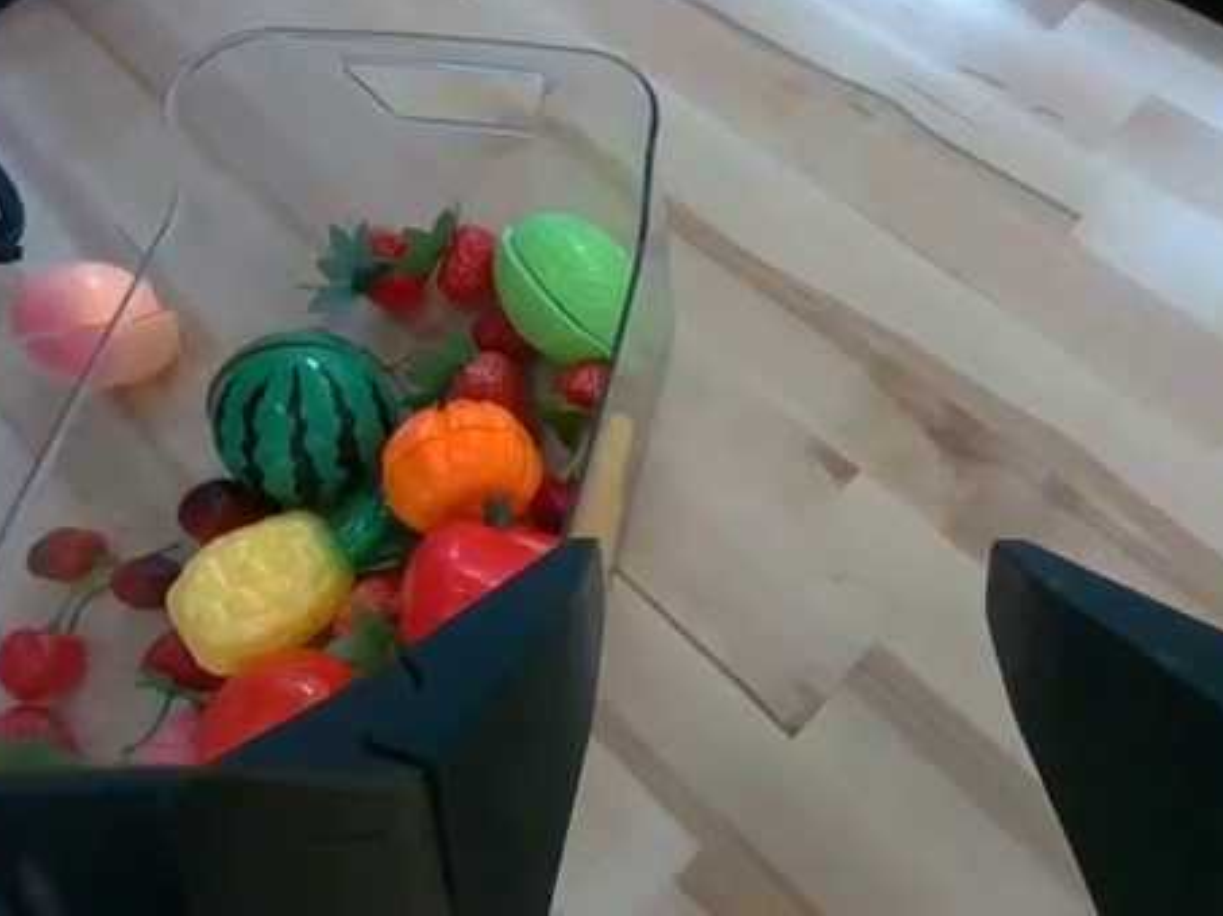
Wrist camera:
Prompt: If the photo is rotated 180 degrees, on which side of the watermelon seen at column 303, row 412 does the lime-green fruit seen at column 562, row 266 appear, right or left?
Response: left

Prompt: In the camera view, does sliding the lime-green fruit seen at column 562, row 266 away from the watermelon mean moving it left or right?
Response: right

Prompt: If y increases upward from the bottom of the image, is the y of the lime-green fruit seen at column 562, row 266 minus the y of the red pepper seen at column 473, row 552 negative or positive?
Response: positive

Prompt: Taking the top-left corner as the origin, which would have the maximum y pixel coordinate, the red pepper seen at column 473, row 552 or the lime-green fruit seen at column 562, row 266?
Response: the red pepper

